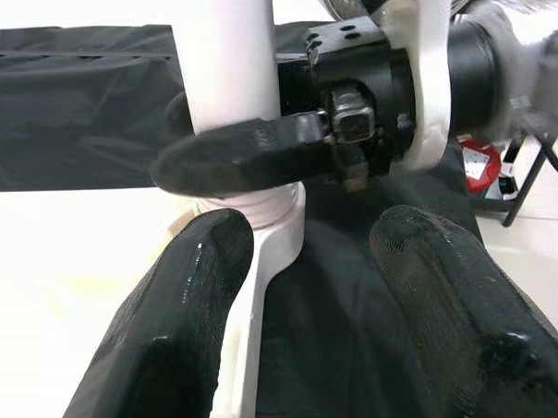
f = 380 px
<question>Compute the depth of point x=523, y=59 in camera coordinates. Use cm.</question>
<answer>~12.9 cm.</answer>
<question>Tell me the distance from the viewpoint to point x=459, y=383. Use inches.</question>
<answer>~2.4 in.</answer>
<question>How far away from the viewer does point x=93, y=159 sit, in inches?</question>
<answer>~10.9 in.</answer>
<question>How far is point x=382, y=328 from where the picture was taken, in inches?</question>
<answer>~6.4 in.</answer>
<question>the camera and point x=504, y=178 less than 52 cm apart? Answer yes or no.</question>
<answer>No.</answer>
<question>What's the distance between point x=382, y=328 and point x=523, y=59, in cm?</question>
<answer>~11.8 cm.</answer>
